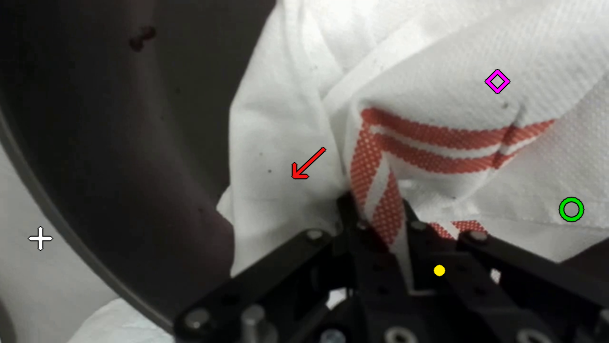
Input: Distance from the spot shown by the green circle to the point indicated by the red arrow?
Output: 12.9 centimeters.
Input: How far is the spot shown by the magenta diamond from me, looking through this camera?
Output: 13.1 centimeters.
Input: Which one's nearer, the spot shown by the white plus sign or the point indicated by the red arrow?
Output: The point indicated by the red arrow.
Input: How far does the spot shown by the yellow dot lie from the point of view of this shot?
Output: 9.9 centimeters.
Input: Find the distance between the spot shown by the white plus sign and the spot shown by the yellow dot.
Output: 25.8 centimeters.
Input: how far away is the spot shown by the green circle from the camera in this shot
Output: 16.1 centimeters.
